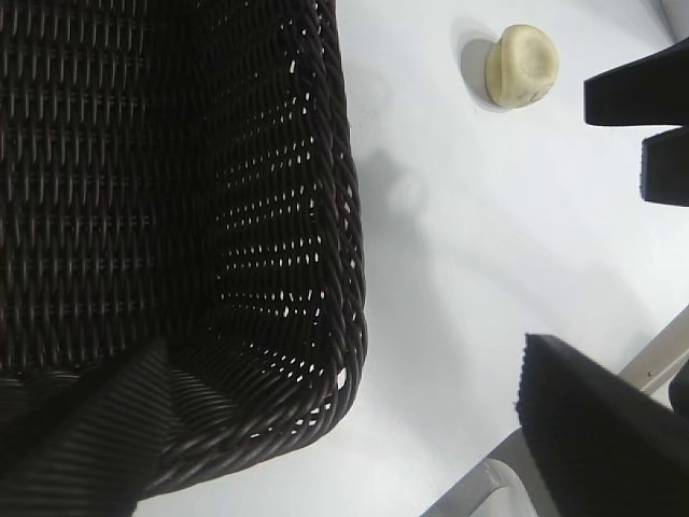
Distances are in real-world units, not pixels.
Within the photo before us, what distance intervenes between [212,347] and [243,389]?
0.186ft

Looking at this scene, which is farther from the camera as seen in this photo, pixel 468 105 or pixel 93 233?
pixel 468 105

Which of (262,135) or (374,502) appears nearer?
(262,135)

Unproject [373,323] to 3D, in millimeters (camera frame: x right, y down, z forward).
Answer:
(15, 56, 390)

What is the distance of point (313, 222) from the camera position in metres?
0.250

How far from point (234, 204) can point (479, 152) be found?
0.275 meters

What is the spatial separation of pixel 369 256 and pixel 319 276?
164 millimetres

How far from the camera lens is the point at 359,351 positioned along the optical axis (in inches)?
9.15

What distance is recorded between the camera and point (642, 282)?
0.585m

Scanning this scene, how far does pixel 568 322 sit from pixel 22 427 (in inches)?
19.47

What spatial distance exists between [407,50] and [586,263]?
10.43 inches

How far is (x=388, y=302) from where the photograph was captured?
402 millimetres

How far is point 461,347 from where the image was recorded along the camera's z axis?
0.428 meters

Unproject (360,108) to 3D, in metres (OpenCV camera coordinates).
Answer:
(0.007, -0.107, 0.437)

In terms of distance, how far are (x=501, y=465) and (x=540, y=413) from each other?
1.092 ft

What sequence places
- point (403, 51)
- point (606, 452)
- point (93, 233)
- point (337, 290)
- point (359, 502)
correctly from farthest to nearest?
point (403, 51)
point (359, 502)
point (93, 233)
point (337, 290)
point (606, 452)

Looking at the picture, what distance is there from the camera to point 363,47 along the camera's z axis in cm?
45.4

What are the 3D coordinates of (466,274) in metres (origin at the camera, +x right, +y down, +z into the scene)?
(0.094, 0.024, 0.453)

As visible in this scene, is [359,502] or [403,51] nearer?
[359,502]

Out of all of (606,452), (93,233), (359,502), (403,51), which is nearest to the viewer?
(606,452)

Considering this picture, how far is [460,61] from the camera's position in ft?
1.688

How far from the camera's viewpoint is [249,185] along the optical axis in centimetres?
29.2

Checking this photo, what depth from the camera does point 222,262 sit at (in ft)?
1.000
